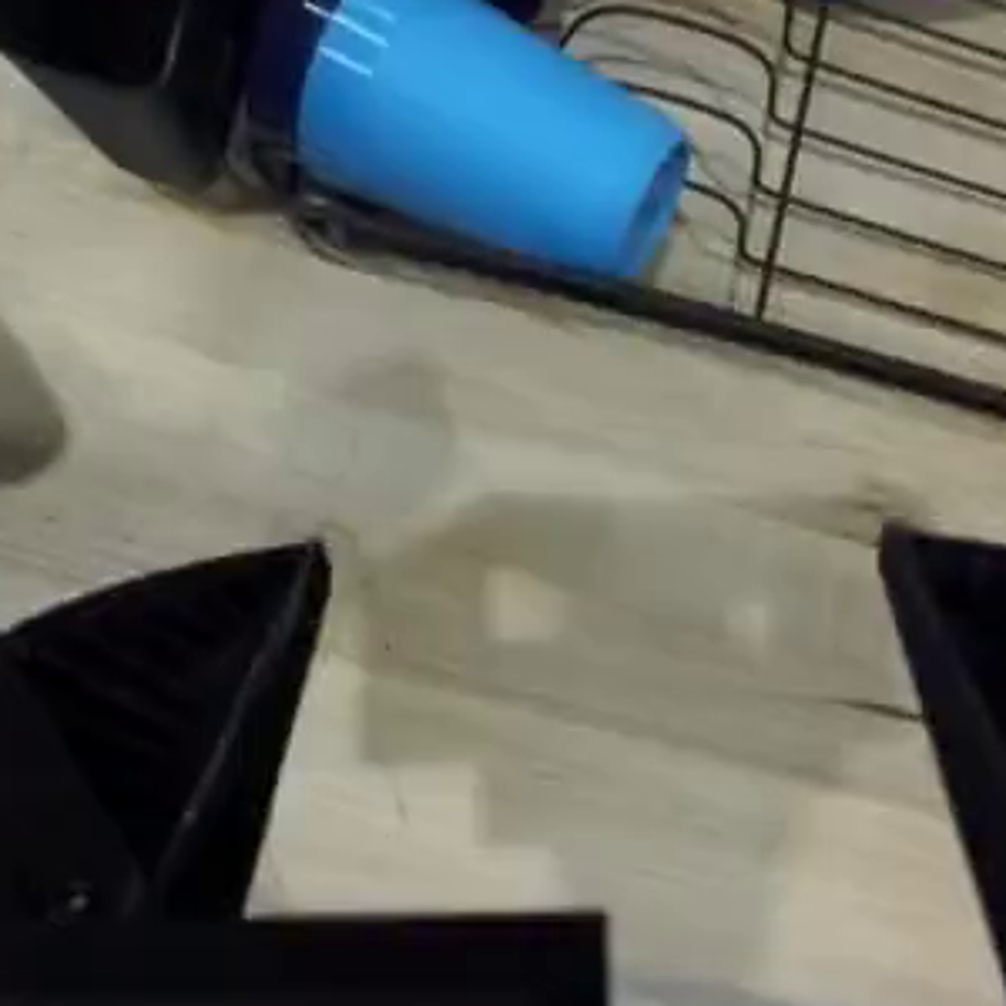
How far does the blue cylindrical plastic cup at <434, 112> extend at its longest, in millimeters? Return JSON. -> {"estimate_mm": 131}
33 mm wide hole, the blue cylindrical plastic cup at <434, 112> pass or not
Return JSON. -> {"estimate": false}
